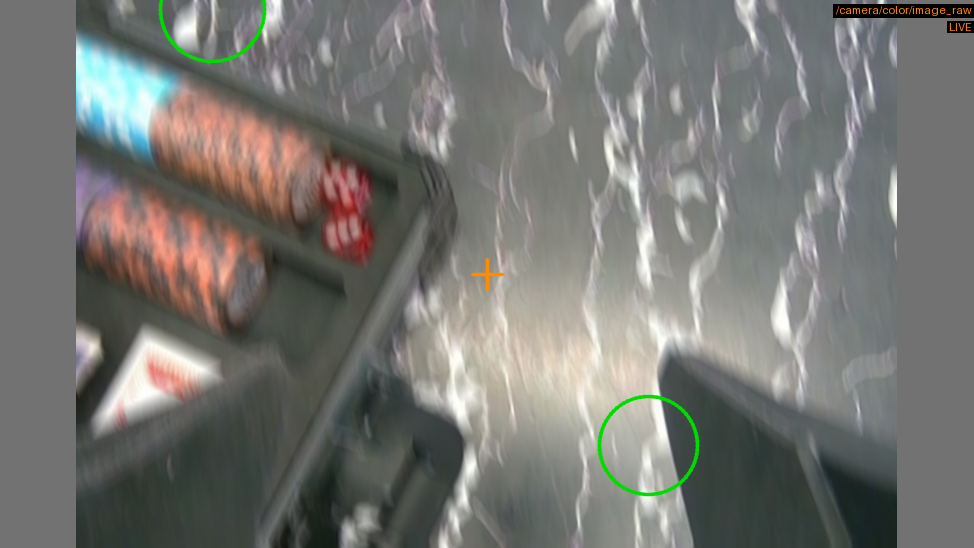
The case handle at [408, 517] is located 17 cm from the end effector's fingertips.
